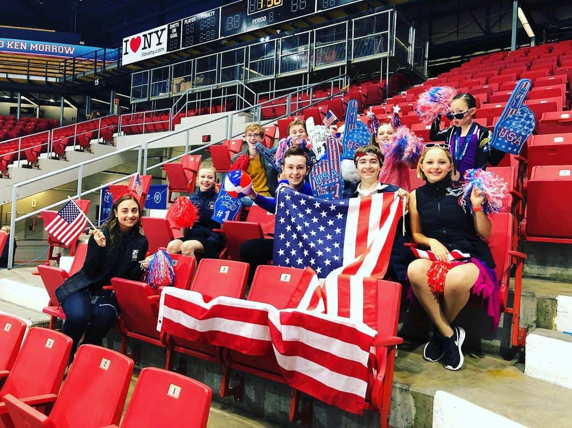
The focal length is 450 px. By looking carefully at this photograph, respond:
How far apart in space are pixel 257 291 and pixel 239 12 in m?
12.6

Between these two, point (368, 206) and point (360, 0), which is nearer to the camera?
point (368, 206)

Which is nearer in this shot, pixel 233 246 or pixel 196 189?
pixel 233 246

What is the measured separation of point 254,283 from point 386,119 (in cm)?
351

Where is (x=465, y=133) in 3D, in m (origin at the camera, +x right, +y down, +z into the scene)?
(1.14, -0.52, 2.84)

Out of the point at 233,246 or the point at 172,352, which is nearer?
the point at 172,352

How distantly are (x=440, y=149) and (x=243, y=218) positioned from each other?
209cm

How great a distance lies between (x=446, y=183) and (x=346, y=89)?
288 inches

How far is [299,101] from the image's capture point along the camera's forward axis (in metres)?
9.27

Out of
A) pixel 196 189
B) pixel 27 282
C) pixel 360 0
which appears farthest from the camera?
pixel 360 0

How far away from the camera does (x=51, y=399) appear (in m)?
1.79

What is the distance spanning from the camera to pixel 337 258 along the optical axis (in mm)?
2449

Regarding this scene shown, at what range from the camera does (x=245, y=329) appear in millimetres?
2115

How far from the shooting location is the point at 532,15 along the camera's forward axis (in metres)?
12.4

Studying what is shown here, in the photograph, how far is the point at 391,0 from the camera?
11250 millimetres

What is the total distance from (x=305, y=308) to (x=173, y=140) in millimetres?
8674

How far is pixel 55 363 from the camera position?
6.23ft

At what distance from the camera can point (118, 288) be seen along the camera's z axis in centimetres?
270

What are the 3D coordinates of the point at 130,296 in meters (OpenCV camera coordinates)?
(-0.93, 0.50, 2.67)

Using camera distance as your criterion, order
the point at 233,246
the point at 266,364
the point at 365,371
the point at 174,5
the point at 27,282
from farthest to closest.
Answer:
the point at 174,5 → the point at 27,282 → the point at 233,246 → the point at 266,364 → the point at 365,371

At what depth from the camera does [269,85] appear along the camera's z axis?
12.6 m

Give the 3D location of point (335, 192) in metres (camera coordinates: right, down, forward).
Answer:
(0.31, -0.13, 2.76)

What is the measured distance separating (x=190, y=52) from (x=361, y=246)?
1438 centimetres
